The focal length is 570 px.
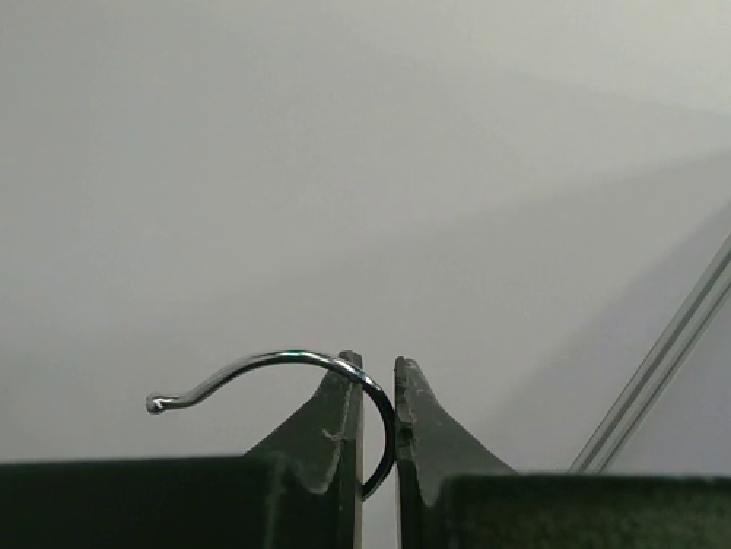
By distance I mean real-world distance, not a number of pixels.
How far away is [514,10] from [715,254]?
471 millimetres

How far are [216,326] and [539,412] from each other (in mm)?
417

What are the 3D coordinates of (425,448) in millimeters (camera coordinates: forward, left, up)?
(87, -9, -27)

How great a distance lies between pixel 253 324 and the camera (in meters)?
0.430

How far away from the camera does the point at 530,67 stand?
1.502ft

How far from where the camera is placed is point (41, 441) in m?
0.386

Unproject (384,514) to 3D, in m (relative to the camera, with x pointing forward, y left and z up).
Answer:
(0.591, -0.020, -0.255)

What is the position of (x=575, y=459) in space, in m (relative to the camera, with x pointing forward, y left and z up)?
(0.746, -0.285, -0.250)

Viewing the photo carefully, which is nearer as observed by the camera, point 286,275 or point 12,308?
point 12,308

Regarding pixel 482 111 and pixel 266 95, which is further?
pixel 482 111

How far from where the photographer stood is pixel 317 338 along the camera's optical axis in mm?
463

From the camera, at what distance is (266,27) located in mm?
352

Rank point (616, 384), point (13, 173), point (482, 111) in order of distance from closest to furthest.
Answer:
point (13, 173), point (482, 111), point (616, 384)

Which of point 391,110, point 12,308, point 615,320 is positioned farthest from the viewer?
point 615,320

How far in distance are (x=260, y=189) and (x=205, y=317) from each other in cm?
10.0

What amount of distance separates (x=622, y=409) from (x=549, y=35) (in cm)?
50.5

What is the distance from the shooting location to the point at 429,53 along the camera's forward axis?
411mm

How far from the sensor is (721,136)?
614mm

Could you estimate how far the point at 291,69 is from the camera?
1.211 ft

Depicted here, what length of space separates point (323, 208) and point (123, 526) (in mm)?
392

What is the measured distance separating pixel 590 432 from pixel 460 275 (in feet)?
1.223

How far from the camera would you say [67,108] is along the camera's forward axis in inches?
12.64

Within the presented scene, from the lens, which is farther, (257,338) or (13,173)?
(257,338)
